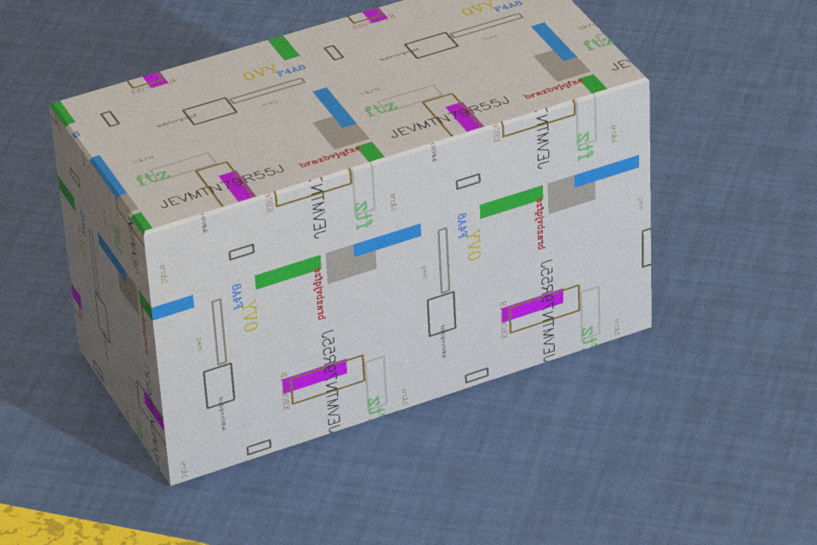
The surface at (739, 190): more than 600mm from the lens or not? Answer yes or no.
Yes
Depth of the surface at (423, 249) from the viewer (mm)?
921mm
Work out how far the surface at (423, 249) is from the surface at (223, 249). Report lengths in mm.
55mm
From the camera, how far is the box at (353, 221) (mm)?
907mm
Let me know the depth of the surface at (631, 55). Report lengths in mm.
1072mm
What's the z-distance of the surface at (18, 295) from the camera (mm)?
994mm
